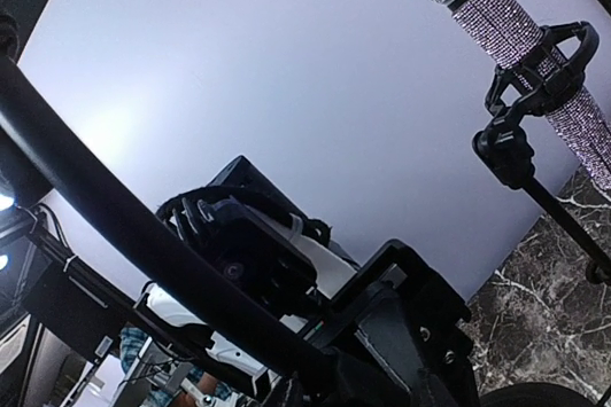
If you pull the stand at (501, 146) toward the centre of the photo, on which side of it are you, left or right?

left

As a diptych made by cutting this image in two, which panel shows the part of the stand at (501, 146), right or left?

right

